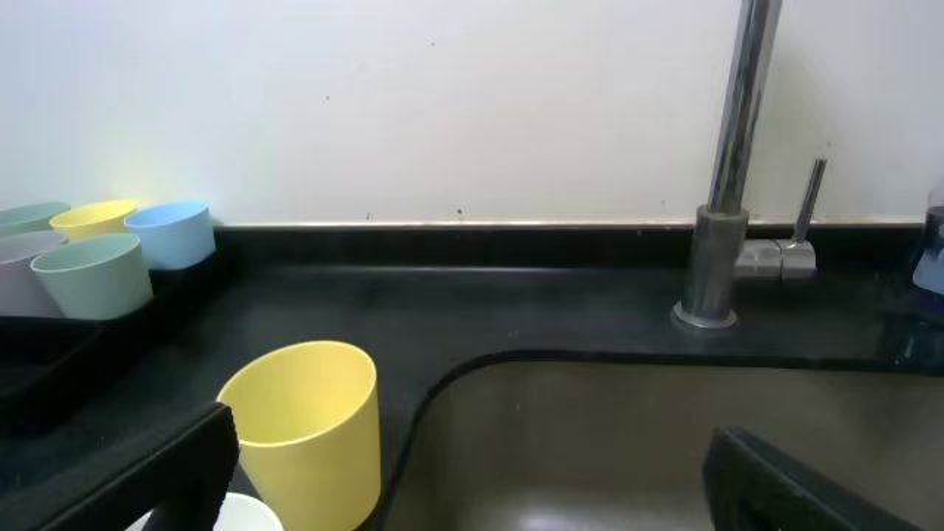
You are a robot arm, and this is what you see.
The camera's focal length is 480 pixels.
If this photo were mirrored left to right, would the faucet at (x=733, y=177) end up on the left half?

yes

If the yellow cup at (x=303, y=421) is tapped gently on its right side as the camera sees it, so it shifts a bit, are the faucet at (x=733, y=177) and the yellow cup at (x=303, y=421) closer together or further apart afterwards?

further apart

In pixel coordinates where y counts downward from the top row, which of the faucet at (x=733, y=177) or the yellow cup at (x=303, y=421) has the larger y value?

the yellow cup

